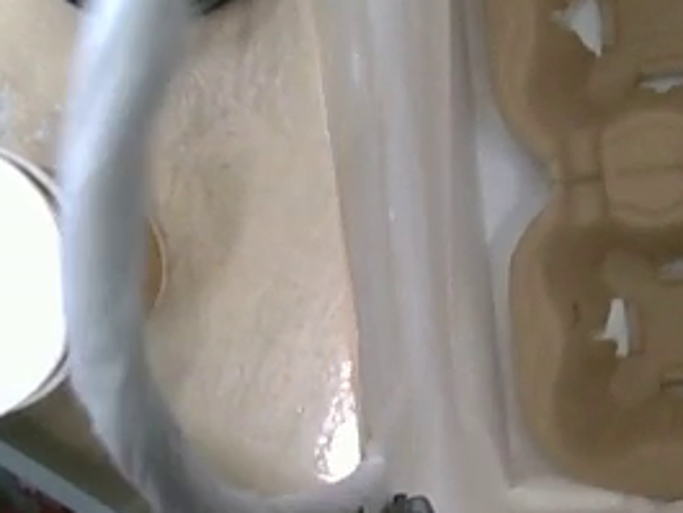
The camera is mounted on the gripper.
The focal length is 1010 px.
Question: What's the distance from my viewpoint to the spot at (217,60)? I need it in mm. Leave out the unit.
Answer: 403

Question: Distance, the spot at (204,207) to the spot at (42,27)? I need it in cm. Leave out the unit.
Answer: 10

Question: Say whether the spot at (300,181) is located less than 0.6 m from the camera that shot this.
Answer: yes

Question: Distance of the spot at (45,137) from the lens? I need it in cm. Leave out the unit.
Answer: 42

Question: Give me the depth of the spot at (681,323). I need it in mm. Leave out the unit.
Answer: 215

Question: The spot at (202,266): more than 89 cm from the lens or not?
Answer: no

